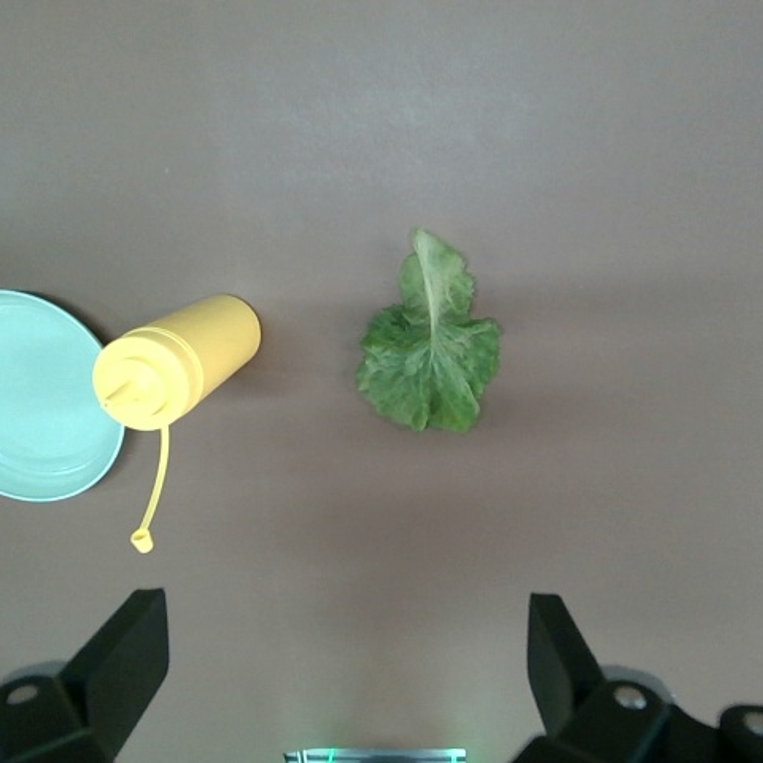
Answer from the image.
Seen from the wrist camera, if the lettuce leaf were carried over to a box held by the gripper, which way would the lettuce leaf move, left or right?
left
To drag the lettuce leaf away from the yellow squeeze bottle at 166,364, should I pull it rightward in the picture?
yes
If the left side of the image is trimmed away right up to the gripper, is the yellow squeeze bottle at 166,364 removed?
yes
